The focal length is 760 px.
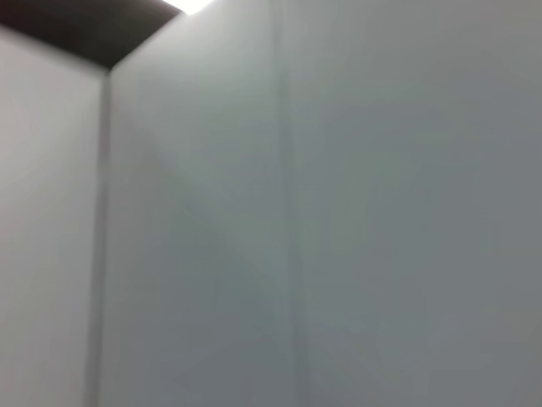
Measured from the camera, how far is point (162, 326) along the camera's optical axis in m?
0.852

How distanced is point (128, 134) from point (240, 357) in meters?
0.392

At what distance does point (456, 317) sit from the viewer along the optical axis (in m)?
0.549

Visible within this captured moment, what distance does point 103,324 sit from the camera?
0.950m

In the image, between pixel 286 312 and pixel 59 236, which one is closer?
pixel 286 312

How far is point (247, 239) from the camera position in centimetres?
76.7

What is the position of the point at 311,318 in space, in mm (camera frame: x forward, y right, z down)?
(671, 35, 103)

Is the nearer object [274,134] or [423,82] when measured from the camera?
[423,82]

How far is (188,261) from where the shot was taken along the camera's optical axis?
84.0cm

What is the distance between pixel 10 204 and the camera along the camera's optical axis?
928 millimetres

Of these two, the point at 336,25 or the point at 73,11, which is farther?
the point at 73,11

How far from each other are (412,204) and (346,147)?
0.335ft

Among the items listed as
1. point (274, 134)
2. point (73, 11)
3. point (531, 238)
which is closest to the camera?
point (531, 238)

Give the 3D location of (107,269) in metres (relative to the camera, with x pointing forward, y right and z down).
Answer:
(0.974, -0.205, 0.084)

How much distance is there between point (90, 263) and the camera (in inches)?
38.55

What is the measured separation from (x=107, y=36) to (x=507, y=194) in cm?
209.3

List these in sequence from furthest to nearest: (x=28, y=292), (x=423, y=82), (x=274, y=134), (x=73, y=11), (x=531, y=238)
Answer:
1. (x=73, y=11)
2. (x=28, y=292)
3. (x=274, y=134)
4. (x=423, y=82)
5. (x=531, y=238)

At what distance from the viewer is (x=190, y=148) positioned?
2.893ft

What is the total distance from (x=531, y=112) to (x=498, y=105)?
0.097 ft

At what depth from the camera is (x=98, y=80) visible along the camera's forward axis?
108.4 centimetres

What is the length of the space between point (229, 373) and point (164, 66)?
1.360 feet

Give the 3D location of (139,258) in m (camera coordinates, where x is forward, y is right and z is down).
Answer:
(0.918, -0.156, 0.066)

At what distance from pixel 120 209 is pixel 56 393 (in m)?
0.233
